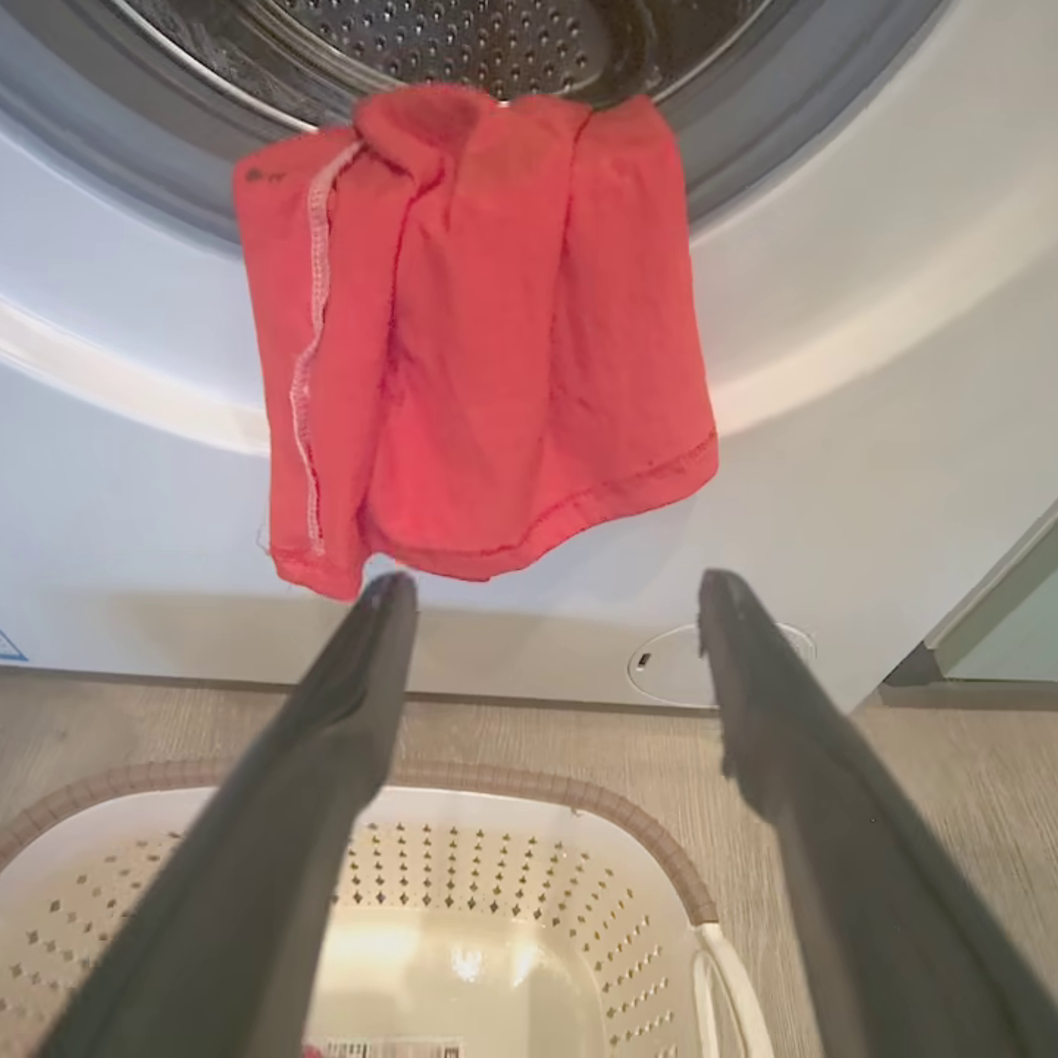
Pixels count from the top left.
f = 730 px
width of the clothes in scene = 6 in
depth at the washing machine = 11 in
